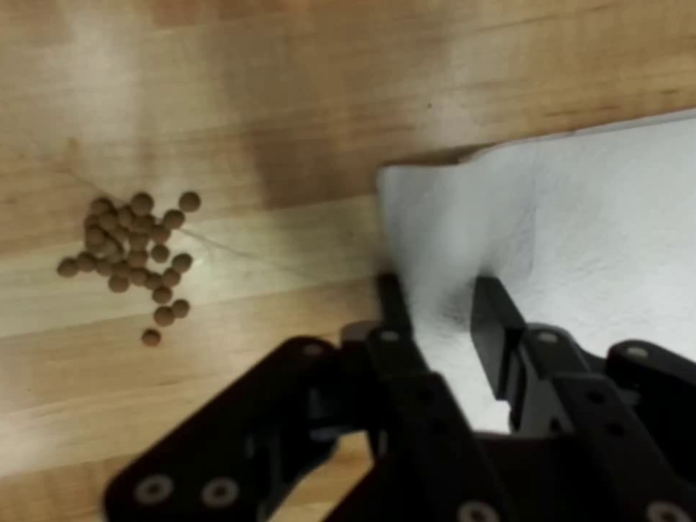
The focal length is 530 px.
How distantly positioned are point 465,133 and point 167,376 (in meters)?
0.125

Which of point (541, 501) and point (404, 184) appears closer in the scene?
point (541, 501)

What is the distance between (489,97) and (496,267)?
5.4 cm

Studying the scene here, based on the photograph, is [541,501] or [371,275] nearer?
[541,501]

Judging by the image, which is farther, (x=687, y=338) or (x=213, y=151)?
(x=687, y=338)

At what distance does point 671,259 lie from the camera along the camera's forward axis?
7.05 inches

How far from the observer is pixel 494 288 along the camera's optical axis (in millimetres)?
160

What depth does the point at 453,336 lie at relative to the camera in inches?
7.19

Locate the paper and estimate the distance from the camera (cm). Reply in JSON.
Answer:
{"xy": [665, 238], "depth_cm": 17.6}

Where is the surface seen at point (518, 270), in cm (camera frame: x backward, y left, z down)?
(-17.6, -5.6, 0.3)

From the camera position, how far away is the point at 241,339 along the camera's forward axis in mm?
178

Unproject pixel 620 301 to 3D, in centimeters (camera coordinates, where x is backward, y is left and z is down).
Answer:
(-18.2, -9.3, 1.4)

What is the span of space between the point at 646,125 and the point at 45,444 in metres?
0.224

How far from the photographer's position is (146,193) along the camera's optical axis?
0.517ft

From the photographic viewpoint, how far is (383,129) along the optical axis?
0.514 ft

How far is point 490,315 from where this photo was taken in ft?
0.516

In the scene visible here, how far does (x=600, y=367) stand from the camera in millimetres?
126

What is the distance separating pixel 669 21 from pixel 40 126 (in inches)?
7.10
